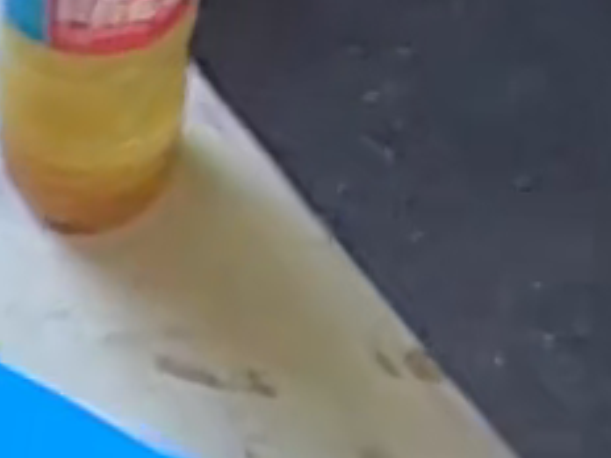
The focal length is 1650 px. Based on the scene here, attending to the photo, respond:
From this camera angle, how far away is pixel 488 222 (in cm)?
129.8

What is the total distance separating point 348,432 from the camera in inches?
25.65

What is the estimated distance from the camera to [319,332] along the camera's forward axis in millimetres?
673

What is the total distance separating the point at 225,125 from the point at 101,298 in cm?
10.6

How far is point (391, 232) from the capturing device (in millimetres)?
1287

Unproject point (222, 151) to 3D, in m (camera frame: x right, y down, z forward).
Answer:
(-0.035, -0.033, 0.706)

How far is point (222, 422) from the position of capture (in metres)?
0.651

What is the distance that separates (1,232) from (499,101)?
726 millimetres

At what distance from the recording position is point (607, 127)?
1344 millimetres

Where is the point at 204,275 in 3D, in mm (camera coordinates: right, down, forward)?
(-42, 19, 679)

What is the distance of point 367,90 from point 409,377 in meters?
0.671

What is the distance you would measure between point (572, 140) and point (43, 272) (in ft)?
2.435

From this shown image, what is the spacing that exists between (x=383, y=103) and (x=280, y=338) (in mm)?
666

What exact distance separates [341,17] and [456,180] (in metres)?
0.161

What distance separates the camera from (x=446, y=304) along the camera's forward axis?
126.7 centimetres

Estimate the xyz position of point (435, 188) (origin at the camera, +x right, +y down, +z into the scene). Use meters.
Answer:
(0.099, -0.032, 1.301)

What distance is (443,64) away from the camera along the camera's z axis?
52.79 inches

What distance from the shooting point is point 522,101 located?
134.2 centimetres
